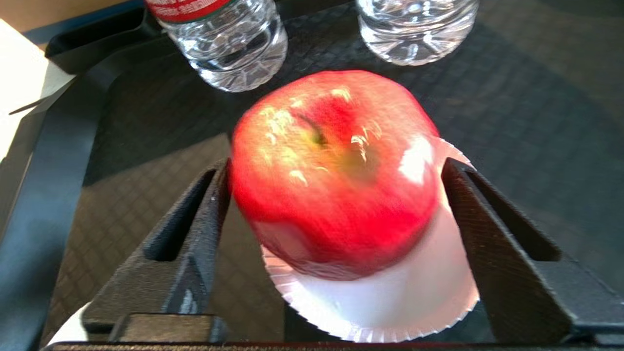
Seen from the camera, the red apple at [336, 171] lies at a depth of 10.0 centimeters.
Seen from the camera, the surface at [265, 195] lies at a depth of 10.1 centimeters.
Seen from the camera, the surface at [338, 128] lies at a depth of 10.3 centimeters.
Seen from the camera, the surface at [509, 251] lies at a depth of 8.8 centimeters.
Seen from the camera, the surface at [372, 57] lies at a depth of 22.3 centimeters.
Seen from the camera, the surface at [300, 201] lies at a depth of 9.7 centimeters.
